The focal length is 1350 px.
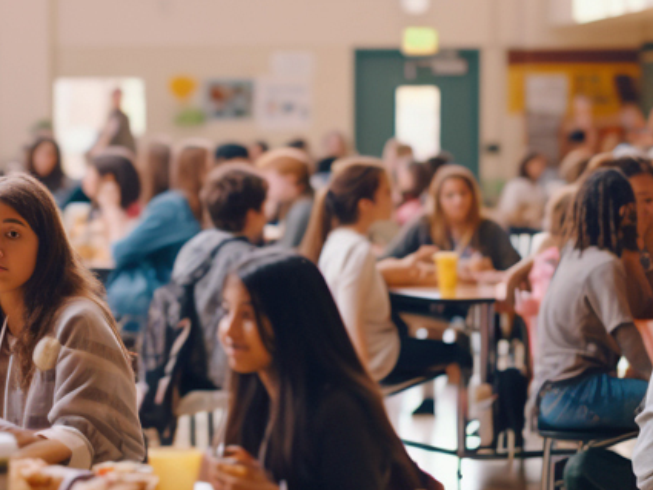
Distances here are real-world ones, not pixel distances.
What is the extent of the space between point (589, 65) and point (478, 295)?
1014 cm

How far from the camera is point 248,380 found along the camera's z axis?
2.38 m

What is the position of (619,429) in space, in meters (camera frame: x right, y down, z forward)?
(0.94, 0.59, 4.47)

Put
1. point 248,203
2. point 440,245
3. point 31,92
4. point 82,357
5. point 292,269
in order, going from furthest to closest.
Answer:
1. point 31,92
2. point 440,245
3. point 248,203
4. point 82,357
5. point 292,269

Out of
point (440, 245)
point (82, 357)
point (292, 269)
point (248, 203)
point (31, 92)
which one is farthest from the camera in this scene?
point (31, 92)

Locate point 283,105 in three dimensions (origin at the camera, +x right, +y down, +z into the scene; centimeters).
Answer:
(-48, -154, 1487)

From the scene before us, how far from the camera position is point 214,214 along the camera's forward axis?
5.25 metres

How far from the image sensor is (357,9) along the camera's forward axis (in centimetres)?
1483

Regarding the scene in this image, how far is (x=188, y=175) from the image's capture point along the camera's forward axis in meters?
6.82

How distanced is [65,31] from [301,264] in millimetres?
12705

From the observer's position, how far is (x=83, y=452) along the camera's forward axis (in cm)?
268

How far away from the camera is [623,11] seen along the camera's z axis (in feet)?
42.3

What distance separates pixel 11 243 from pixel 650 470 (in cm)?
171

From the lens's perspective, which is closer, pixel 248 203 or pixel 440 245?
pixel 248 203

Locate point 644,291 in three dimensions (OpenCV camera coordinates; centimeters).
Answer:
(105, 15, 463)

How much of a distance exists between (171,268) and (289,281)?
12.6 feet

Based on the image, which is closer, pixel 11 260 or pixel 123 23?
pixel 11 260

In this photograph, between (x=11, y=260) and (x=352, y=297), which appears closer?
(x=11, y=260)

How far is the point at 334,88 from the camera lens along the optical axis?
14.9m

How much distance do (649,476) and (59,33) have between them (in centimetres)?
1193

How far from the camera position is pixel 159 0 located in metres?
14.5

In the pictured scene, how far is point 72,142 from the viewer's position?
14.6 meters

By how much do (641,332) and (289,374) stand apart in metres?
2.75
